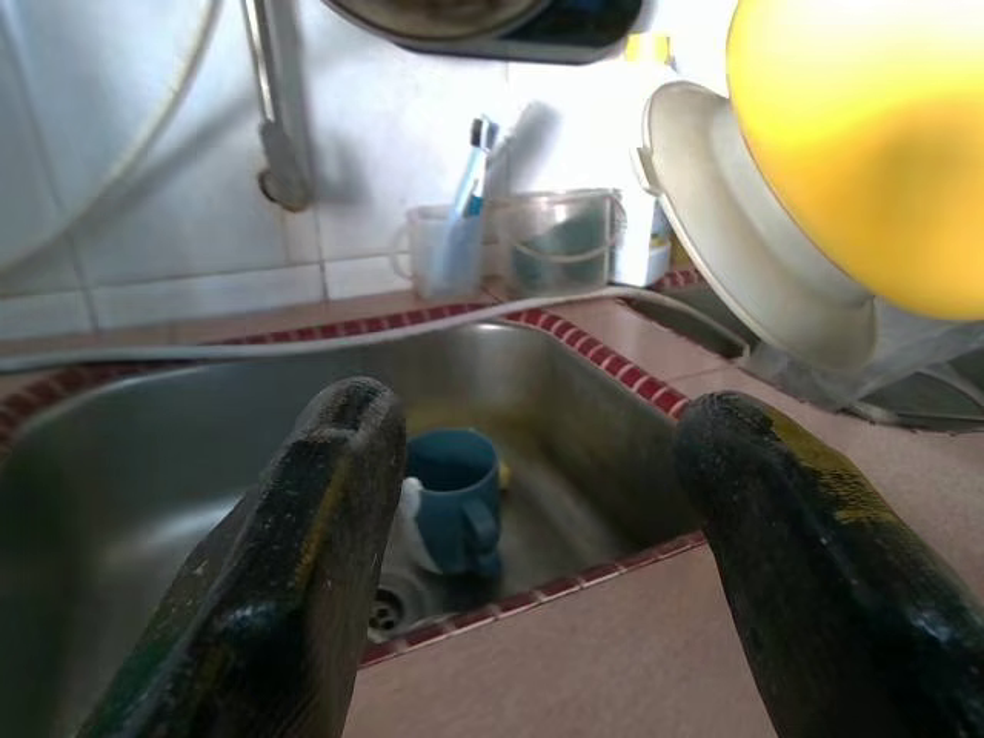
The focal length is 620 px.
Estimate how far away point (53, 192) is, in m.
0.47
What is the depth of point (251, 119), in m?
0.50
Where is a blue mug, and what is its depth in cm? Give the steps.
Position in the image: (449, 500)
Edges: (447, 429), (450, 574)
Size in pixels = √((450 − 447)² + (574 − 429)²) = 145 px
Real size ≈ 10.9 cm
Distance = focal length × real size / size in pixels = 620 × 10.9 / 145 = 46.6 cm
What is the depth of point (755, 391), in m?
0.42
